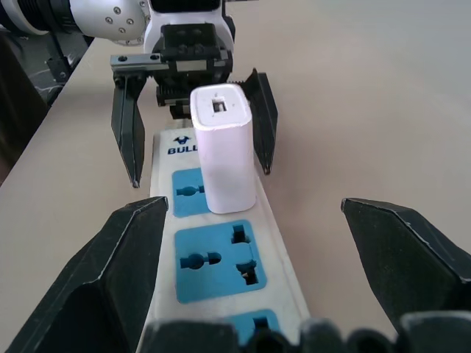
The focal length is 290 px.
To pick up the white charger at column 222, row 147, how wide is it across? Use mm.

23 millimeters

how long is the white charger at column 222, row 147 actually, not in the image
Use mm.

60 millimeters

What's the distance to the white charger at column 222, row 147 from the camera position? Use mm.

118 millimeters

